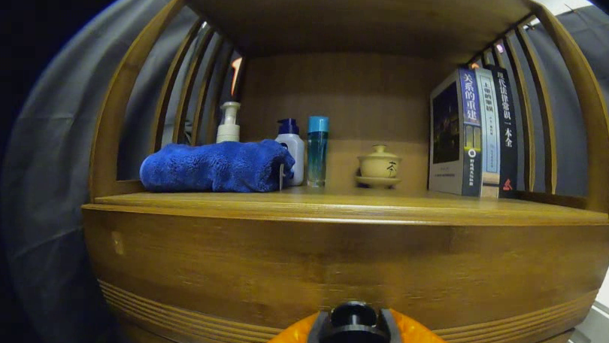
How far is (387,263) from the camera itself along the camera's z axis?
12.6cm

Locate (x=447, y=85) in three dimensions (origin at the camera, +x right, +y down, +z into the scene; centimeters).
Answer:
(24.1, -19.4, 36.7)

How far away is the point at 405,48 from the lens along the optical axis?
18.68 inches

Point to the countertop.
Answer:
(378, 202)

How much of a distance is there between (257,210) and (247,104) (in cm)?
47.6

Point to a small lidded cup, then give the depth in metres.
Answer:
(379, 165), 0.412 metres

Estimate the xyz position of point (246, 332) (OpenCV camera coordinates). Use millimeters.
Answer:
(-49, 126, 138)

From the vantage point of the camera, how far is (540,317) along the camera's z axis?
0.09m

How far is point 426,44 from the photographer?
43.2cm

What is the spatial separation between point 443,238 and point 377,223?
42mm

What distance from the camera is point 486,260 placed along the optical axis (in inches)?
4.47

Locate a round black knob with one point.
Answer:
(354, 329)

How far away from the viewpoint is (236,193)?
23.8 centimetres

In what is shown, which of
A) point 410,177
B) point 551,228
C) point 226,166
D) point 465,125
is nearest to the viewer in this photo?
point 551,228

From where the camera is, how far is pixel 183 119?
14.22 inches

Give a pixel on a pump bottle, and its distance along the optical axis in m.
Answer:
(229,122), 0.464 m

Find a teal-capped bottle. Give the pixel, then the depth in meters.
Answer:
(317, 150), 0.442 meters

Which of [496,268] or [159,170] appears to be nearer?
[496,268]

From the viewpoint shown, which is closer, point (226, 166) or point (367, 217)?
point (367, 217)

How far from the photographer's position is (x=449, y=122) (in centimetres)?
36.5

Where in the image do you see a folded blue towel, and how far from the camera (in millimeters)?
(214,166), 243 millimeters

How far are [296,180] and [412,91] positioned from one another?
0.35 m

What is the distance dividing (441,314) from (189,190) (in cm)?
27.8
